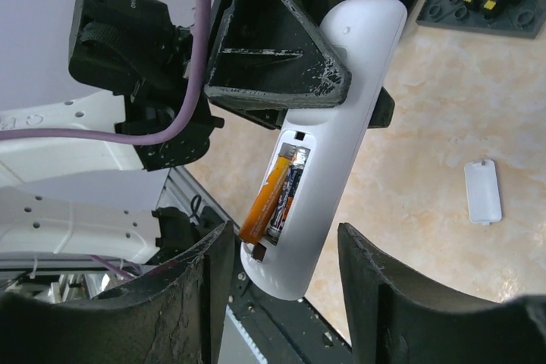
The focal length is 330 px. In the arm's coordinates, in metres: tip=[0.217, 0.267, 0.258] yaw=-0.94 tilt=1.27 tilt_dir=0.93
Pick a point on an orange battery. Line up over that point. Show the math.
Orange battery: at (255, 225)
Spot straight below the gripper: (285, 229)
Gap right in the image ≈ -0.010 m
Gap up in the image ≈ 0.002 m
Image right, in the arm's axes = (cos(yaw), sin(yaw)) = (cos(-0.94), sin(-0.94)) = (0.590, -0.808)
Image up, in the arm's axes = (-sin(yaw), cos(yaw)) = (0.808, 0.590)
Move = gap right · image right + gap up · image up = -0.010 · (0.590, -0.808) + 0.002 · (0.808, 0.590) = (-0.004, 0.009) m
New position = tip + move = (0.217, 0.267) + (-0.004, 0.009) = (0.213, 0.276) m
Distance to move = √((-0.004)² + 0.009²) = 0.010 m
Lined up before the move (within 0.02 m)? 0.010 < 0.02, so yes
